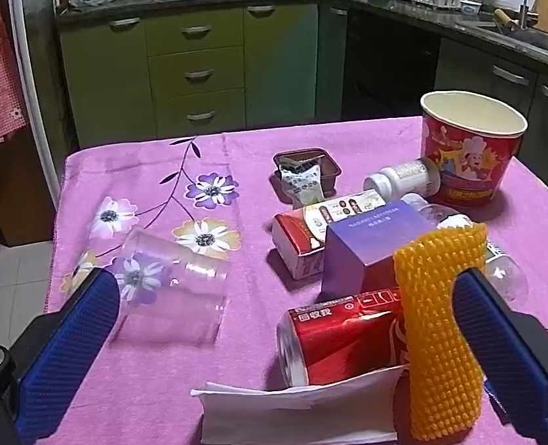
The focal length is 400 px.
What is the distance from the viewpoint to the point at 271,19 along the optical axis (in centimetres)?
176.5

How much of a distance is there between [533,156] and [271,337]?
0.97m

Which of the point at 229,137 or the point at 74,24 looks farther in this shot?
the point at 74,24

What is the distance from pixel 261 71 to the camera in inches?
75.39

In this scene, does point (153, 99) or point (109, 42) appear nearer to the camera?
point (109, 42)

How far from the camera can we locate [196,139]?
54.4 centimetres

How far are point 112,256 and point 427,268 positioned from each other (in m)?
0.30

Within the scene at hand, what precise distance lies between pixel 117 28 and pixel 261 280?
164.3 centimetres

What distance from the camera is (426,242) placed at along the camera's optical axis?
221 mm

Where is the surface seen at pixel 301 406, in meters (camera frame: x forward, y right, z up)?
(0.238, 0.017, -0.118)

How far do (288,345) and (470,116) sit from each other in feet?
1.28

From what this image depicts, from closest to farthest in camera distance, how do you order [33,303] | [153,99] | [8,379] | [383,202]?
[8,379] → [383,202] → [33,303] → [153,99]

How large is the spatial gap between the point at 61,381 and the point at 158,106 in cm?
192.9

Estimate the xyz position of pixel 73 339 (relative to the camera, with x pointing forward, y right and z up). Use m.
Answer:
(0.087, -0.048, -0.030)

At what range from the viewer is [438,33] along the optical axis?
1.13 meters

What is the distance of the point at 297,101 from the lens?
209.0 cm

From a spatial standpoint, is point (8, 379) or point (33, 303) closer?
point (8, 379)

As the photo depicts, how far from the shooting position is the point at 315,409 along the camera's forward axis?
10.16 inches

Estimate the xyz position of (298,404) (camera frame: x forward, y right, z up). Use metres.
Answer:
(0.234, 0.014, -0.114)

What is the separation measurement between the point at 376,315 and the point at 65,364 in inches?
8.03

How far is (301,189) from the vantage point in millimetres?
394

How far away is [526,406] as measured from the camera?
0.220 ft

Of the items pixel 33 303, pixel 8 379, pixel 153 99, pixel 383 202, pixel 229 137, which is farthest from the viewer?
pixel 153 99
